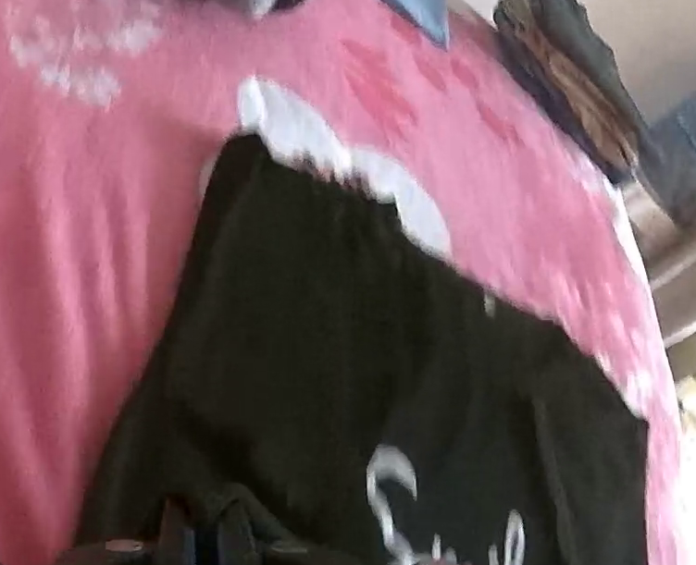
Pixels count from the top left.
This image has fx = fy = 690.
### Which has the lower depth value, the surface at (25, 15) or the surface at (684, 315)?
surface at (25, 15)

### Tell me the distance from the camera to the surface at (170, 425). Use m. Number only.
0.283

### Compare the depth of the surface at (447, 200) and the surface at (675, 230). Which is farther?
surface at (675, 230)

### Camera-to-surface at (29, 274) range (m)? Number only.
0.281

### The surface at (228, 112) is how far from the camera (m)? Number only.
0.438

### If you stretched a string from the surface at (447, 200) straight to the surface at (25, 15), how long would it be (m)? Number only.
0.355

